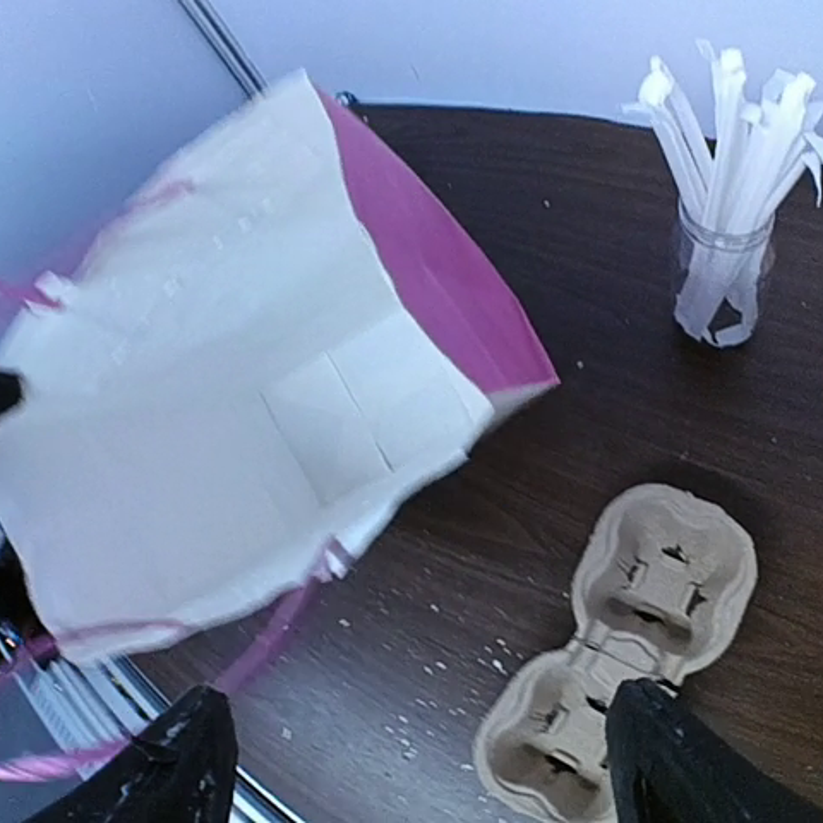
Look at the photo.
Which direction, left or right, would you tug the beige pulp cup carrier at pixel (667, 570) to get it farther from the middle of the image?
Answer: right
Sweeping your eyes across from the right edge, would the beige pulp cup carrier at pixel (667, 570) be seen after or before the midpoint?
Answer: before
